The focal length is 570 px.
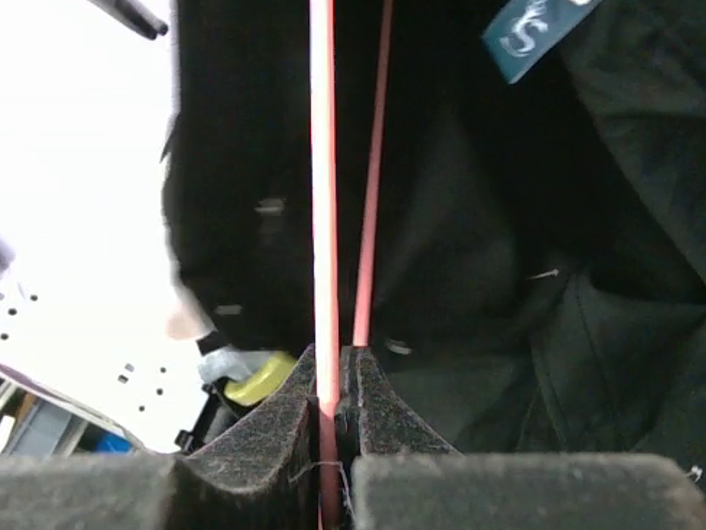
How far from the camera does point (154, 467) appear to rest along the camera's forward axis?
0.111ft

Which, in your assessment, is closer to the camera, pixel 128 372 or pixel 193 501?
pixel 193 501

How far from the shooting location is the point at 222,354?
294 mm

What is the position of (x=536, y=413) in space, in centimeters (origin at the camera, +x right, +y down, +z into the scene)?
(8.2, 6.6, 25.0)

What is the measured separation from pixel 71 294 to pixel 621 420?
15.82 inches

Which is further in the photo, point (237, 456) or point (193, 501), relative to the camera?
point (237, 456)

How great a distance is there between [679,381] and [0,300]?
1.436 feet

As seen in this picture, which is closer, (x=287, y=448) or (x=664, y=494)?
(x=664, y=494)

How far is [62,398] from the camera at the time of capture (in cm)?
44.4

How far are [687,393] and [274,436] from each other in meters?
0.18

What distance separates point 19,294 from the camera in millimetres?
428

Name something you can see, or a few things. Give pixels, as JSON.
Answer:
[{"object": "hanger wire", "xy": [321, 149]}]

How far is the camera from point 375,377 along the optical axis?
4.48 inches

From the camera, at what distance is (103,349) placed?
447mm

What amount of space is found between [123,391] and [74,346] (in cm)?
5.1

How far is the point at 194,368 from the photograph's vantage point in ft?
1.55

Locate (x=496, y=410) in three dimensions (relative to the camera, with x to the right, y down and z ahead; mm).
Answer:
(66, 67, 258)

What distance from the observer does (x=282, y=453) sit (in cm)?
7.7
